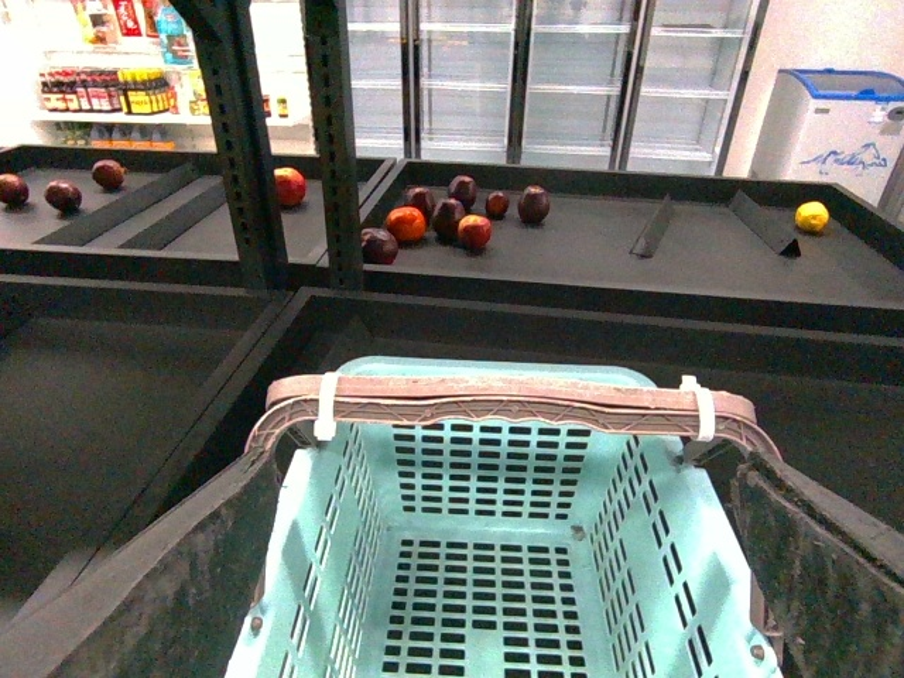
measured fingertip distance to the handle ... 0.191 meters
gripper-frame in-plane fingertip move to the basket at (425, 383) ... 0.022 meters to the left; 0.097 meters down
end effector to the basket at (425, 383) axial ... 0.171 meters
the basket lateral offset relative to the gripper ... 0.022 meters to the left
